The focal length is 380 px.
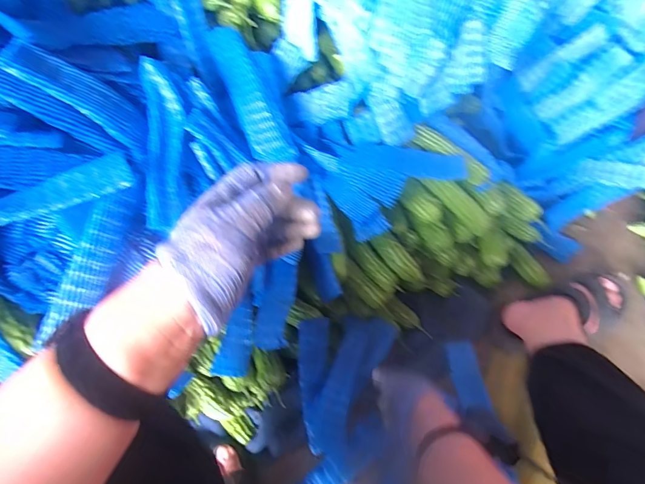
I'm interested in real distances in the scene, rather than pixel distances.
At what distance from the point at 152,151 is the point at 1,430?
0.38 meters

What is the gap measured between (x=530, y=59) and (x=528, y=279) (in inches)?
20.60

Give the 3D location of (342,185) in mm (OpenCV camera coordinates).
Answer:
(36, -101, 682)

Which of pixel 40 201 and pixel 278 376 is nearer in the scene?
pixel 40 201

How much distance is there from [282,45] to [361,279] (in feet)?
1.47

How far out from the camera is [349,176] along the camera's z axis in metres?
0.67

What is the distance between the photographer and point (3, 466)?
201 millimetres

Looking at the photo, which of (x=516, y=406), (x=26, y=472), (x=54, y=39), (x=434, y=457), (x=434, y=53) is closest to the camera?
(x=26, y=472)

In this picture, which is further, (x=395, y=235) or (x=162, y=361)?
(x=395, y=235)

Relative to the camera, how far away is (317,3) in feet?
2.13

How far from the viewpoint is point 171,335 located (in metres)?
0.24

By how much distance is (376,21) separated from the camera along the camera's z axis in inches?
24.59

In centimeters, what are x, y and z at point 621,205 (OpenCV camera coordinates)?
(71.2, -8.6, 91.2)

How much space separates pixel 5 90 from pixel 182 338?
1.260ft

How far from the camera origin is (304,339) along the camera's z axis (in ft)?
2.17

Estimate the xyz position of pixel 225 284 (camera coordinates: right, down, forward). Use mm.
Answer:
(-63, 28, 251)

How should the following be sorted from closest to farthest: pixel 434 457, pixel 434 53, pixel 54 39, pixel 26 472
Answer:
pixel 26 472 < pixel 434 457 < pixel 54 39 < pixel 434 53

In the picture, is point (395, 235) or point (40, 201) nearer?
point (40, 201)

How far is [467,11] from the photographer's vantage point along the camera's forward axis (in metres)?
0.63

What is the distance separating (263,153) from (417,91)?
29.4 cm

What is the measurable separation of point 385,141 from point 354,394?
45.0 cm

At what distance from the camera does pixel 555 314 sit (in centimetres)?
69.1

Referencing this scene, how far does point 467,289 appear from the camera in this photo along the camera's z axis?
2.623 ft
